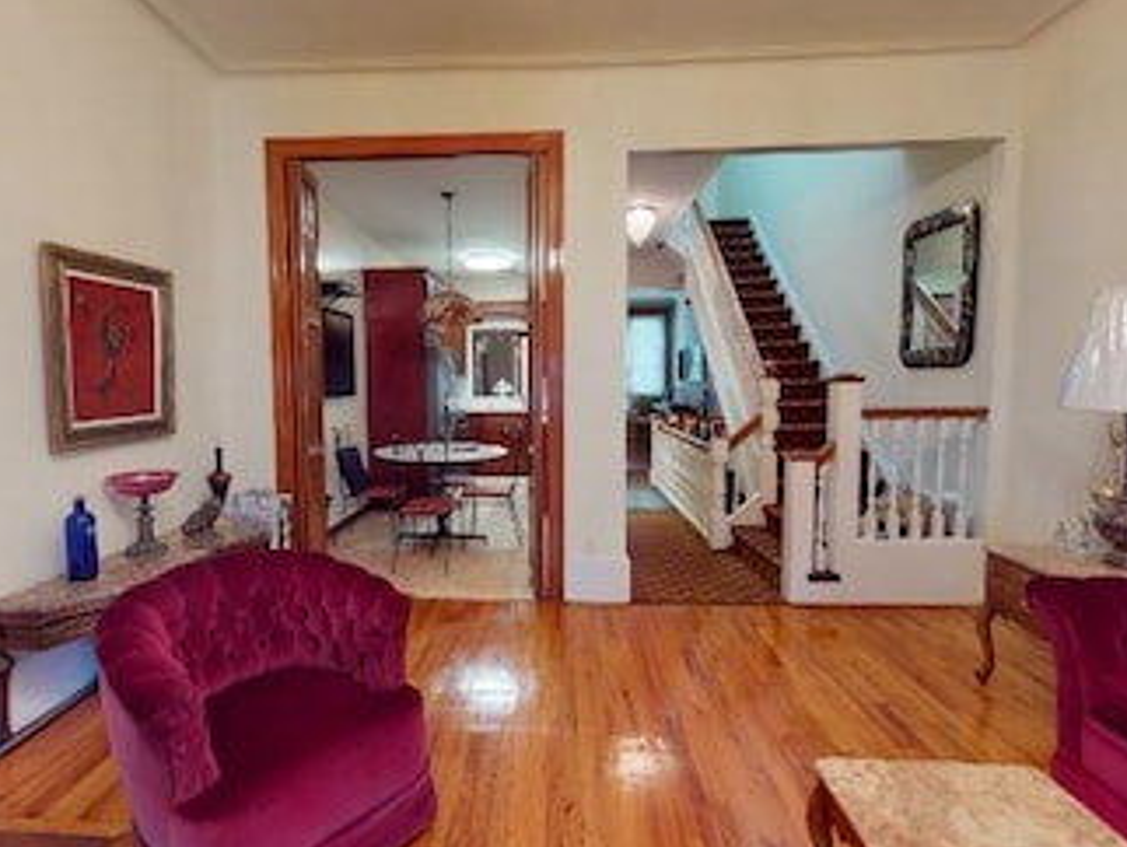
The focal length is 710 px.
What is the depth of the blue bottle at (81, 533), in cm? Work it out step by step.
Opposite edges: (79, 496), (82, 582)
True size ≈ 31.5 cm
Size in the image = √((82 - 79)² + (582 - 496)²) = 86 px
Depth = focal length × true size / size in the image = 710 × 31.5 / 86 = 260.1 cm
